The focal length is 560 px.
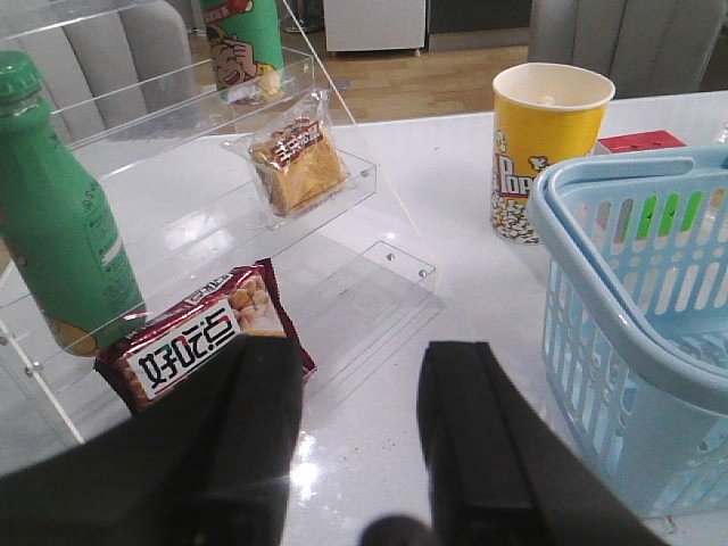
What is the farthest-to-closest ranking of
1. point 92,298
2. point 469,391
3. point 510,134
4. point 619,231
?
point 510,134, point 619,231, point 92,298, point 469,391

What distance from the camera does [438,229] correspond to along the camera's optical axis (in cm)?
68.9

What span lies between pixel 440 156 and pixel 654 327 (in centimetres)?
40.4

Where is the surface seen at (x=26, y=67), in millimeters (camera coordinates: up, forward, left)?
(98, 307, 185)

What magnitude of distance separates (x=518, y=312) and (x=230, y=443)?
1.713 feet

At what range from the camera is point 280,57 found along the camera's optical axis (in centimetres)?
52.1

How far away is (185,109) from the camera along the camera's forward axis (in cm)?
46.3

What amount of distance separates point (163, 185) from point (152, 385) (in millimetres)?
475

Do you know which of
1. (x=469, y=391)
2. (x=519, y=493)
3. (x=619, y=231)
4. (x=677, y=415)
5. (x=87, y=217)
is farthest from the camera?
(x=619, y=231)

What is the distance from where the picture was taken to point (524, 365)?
51.5 centimetres

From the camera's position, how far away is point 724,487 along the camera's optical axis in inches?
14.66

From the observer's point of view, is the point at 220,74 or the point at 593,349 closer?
the point at 593,349

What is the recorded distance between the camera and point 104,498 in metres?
0.063

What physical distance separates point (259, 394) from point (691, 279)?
511 millimetres

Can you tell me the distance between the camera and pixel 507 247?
65.5cm

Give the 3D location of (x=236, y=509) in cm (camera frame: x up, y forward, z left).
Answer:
(-3.3, 7.0, 1.6)

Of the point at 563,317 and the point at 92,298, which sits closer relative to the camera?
the point at 92,298

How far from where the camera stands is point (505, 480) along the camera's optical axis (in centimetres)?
7.2

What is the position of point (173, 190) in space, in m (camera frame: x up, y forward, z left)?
(0.080, 0.787, 0.269)

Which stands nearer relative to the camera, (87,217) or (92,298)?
(87,217)

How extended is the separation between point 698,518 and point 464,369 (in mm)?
406

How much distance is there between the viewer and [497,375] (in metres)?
0.100

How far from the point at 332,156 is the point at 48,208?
0.264 metres
